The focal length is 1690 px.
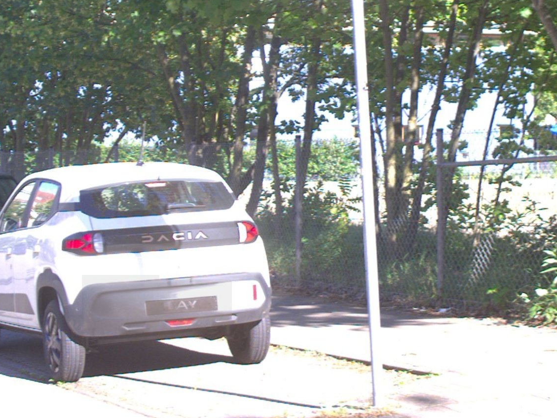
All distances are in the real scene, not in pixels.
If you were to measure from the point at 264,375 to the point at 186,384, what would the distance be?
2.18ft

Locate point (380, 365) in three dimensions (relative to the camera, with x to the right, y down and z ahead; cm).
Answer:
(70, 106, 1159)

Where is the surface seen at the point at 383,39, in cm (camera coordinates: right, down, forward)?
(121, -195, 1954)

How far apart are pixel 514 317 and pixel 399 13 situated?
4.31m

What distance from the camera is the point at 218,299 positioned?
1172 cm

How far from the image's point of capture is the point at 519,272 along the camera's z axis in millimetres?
15435

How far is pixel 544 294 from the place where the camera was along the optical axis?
44.3 ft

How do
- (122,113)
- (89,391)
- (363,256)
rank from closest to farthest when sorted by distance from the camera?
1. (89,391)
2. (363,256)
3. (122,113)

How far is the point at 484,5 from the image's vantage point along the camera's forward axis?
20.5 meters

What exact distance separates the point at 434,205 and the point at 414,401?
8.54 m

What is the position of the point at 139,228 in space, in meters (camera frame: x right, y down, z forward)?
(-0.94, 0.13, 11.45)

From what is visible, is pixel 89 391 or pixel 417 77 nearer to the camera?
pixel 89 391

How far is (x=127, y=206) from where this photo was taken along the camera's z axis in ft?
37.9

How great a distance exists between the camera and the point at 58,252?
1178 centimetres

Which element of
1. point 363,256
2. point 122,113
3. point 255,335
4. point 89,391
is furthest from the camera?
point 122,113

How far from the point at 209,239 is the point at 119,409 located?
154 cm

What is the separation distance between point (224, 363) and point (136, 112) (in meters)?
16.6

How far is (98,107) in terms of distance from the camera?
26.7 m

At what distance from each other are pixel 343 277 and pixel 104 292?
6283mm

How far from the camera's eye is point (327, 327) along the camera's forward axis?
1412 cm

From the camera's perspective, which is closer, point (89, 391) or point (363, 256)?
point (89, 391)

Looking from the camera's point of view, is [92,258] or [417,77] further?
[417,77]

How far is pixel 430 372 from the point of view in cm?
1097
